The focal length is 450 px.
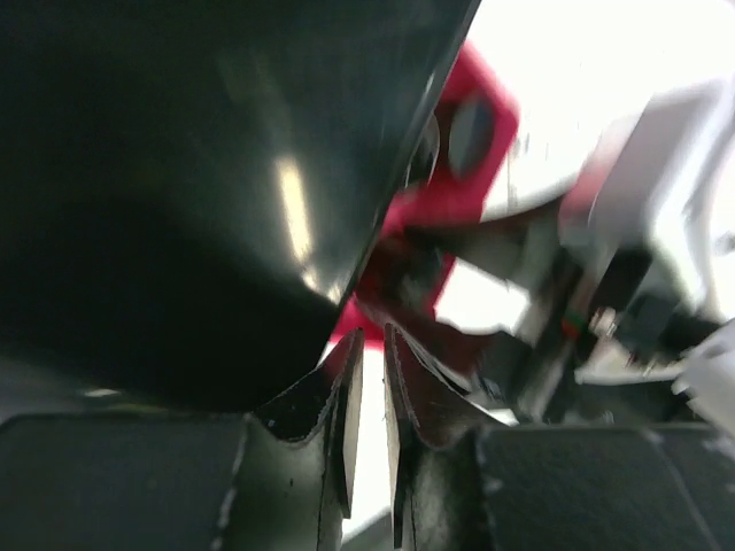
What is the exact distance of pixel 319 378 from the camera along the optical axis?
10.2 cm

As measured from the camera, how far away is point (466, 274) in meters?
0.41

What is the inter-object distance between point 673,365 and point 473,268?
109 millimetres

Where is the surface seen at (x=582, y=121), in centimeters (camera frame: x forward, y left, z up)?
(43.1, -20.1, 15.1)

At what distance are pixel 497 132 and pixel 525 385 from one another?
17.5 centimetres

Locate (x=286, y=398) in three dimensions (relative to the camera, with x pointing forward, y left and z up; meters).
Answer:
(0.091, 0.018, -0.024)

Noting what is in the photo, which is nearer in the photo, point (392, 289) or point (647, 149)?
point (647, 149)

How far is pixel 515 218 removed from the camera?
18.9 cm

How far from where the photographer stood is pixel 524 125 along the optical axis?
0.39 meters

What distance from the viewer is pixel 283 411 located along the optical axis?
0.08 meters

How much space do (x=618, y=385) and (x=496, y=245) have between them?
0.255 feet

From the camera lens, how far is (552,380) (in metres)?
0.15

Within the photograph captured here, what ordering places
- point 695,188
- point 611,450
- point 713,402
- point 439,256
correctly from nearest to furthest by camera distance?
point 611,450, point 695,188, point 713,402, point 439,256

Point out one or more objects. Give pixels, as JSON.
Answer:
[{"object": "box", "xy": [172, 172]}]

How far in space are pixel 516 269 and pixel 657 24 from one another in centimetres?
40.4

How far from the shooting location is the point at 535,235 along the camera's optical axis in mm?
183

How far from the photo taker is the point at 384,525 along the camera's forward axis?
1.493 ft

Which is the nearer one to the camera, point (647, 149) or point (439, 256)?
point (647, 149)
